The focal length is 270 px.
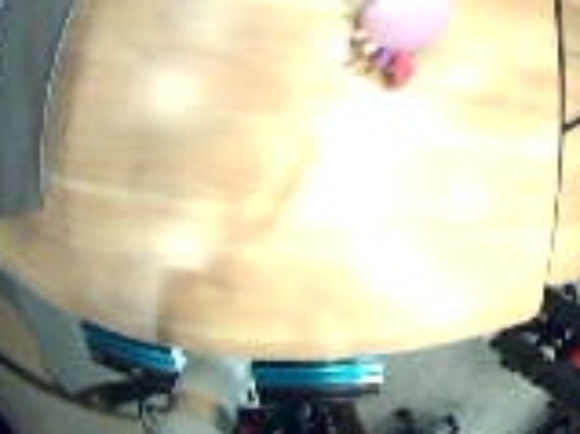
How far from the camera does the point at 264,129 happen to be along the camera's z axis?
33.1 centimetres

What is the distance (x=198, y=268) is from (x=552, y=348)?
1885 millimetres

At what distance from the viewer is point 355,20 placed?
287mm

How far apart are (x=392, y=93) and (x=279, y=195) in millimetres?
192

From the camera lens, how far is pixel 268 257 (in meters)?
0.367

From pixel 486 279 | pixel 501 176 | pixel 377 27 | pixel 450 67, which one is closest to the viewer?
pixel 377 27

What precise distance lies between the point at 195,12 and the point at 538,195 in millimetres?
588

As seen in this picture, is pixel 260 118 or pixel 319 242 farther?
pixel 319 242

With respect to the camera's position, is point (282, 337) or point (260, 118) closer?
point (260, 118)

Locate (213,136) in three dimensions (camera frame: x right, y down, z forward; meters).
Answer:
(-0.096, -0.090, 0.338)

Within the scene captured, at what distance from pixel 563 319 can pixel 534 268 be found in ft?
2.803

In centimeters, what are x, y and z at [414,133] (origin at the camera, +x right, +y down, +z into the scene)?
(15.6, -10.5, 31.7)

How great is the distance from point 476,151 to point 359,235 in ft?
0.672

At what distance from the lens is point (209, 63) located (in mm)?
319

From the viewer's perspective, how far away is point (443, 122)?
0.310 m

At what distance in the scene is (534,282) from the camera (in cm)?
36.1

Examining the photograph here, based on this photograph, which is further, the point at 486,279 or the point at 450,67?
the point at 486,279

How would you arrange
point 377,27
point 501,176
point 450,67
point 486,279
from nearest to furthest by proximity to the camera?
point 377,27
point 450,67
point 501,176
point 486,279

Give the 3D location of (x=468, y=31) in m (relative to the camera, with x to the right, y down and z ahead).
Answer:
(0.243, -0.267, 0.271)

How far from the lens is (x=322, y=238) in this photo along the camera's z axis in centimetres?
35.6

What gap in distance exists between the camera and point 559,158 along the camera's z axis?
1.143ft

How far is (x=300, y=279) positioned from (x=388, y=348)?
0.559ft

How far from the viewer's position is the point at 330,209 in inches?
13.68
